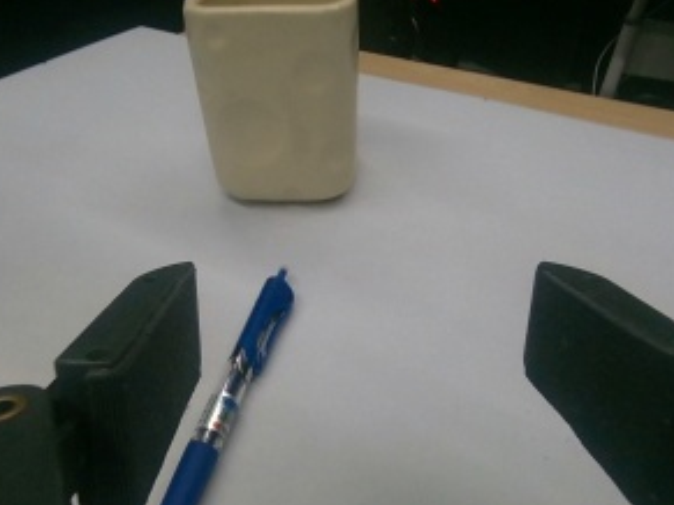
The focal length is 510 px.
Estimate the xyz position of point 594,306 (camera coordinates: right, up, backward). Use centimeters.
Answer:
(4.0, -0.9, -8.1)

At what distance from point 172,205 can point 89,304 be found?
3.38 inches

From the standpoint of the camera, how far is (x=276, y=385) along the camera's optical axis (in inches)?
7.76

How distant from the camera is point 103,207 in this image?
0.293 metres

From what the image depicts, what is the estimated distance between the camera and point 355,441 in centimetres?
17.9

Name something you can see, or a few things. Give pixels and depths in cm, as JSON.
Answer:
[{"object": "cup", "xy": [274, 89], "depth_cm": 24.1}, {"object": "pen", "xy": [235, 390], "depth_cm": 18.9}]

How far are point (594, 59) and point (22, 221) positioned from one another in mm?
1753

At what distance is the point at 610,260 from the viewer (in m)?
0.256

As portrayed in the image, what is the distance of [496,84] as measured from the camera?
0.471 m

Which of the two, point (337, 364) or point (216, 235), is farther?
point (216, 235)

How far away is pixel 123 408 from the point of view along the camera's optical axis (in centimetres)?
6.5

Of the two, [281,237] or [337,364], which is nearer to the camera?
[337,364]

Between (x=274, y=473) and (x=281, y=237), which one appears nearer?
(x=274, y=473)

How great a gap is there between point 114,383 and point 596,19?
71.20 inches

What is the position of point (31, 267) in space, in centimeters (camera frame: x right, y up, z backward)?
(-15.9, -0.8, -25.1)

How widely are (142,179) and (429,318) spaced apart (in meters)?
0.205

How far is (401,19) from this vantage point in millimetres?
1749

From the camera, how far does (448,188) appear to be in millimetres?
307
